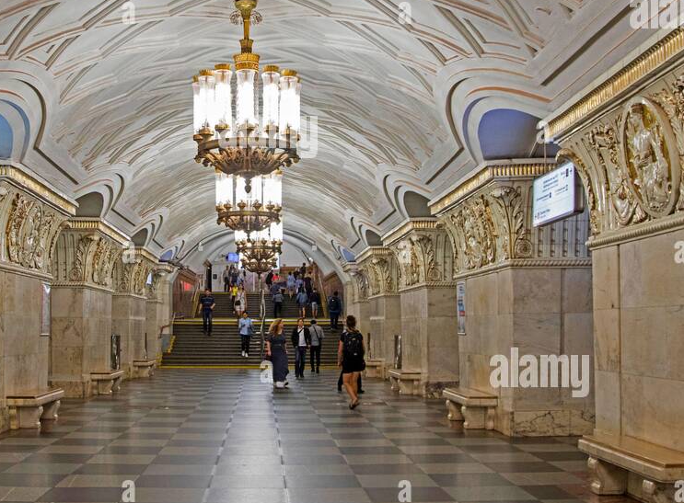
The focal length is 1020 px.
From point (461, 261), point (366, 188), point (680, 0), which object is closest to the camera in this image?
point (680, 0)

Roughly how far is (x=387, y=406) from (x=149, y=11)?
8.01m

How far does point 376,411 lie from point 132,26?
7.20 m

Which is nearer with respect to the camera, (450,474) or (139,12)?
(450,474)

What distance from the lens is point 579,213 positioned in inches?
480

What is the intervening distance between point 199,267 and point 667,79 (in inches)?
1805

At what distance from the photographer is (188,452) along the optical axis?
10932 mm

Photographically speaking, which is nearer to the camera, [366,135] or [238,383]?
[366,135]

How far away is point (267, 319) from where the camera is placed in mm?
45347

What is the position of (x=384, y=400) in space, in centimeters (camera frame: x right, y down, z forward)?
(74, 263, 1847)

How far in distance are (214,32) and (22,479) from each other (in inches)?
280

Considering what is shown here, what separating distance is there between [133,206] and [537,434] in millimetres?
13101

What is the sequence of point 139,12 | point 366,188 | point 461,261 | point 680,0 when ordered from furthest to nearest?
1. point 366,188
2. point 461,261
3. point 139,12
4. point 680,0

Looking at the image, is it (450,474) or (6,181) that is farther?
(6,181)

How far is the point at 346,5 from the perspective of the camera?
39.7 ft

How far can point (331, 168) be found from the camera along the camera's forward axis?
23499mm

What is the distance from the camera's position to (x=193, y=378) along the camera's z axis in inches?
1050

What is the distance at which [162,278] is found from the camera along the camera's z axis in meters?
34.2

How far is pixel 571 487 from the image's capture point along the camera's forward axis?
8812mm

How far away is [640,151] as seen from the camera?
846 cm

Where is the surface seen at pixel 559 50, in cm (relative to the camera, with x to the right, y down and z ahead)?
(199, -186, 944)

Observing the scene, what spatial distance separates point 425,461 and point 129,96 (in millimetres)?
7822

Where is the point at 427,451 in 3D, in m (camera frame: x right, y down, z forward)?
(0.89, 2.11, 11.05)
